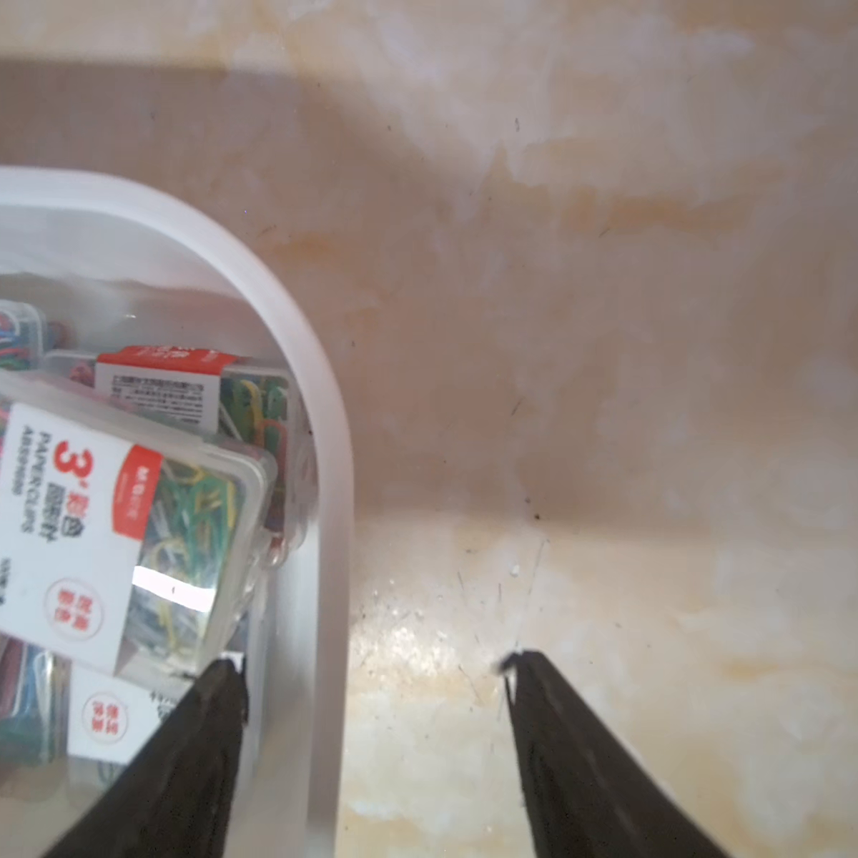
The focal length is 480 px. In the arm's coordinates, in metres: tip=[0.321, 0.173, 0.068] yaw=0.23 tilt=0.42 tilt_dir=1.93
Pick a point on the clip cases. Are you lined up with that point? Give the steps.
Clip cases: pixel (96, 520)
Going straight down, the gripper lands at: (384, 585)
Error right in the picture ≈ -0.058 m
Error up in the picture ≈ 0.031 m
Picture right, in the arm's axes = (cos(yaw), sin(yaw)) = (cos(0.23), sin(0.23)) = (0.974, 0.228)
Picture up, in the arm's axes = (-sin(yaw), cos(yaw)) = (-0.228, 0.974)
Move = error right · picture right + error up · picture up = -0.058 · (0.974, 0.228) + 0.031 · (-0.228, 0.974) = (-0.064, 0.017) m
Target = tip + move = (0.321, 0.173) + (-0.064, 0.017) = (0.257, 0.190) m
Length of the move = √((-0.064)² + 0.017²) = 0.066 m
Lined up (within 0.02 m)? 0.066 ≥ 0.02, so no
